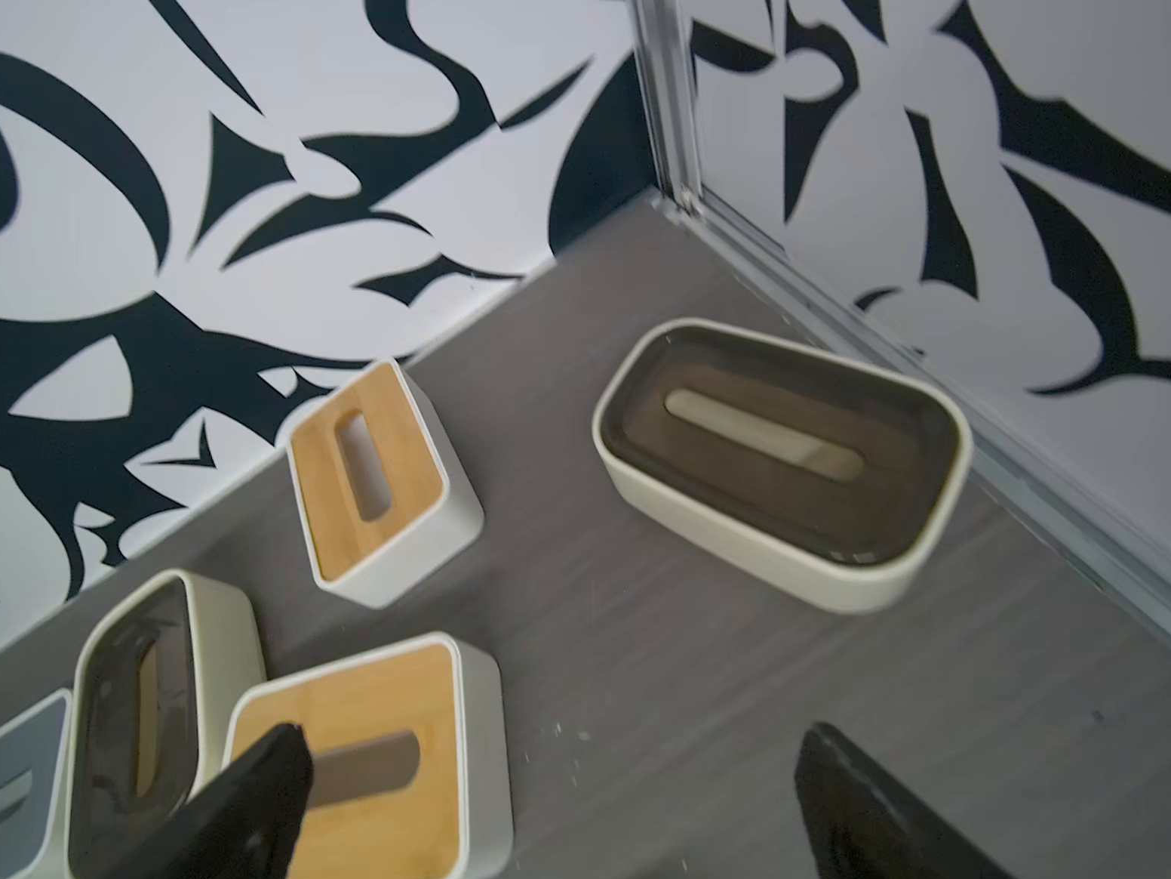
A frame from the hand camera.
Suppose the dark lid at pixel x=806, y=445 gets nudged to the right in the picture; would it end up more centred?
no
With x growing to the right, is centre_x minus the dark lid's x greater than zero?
no
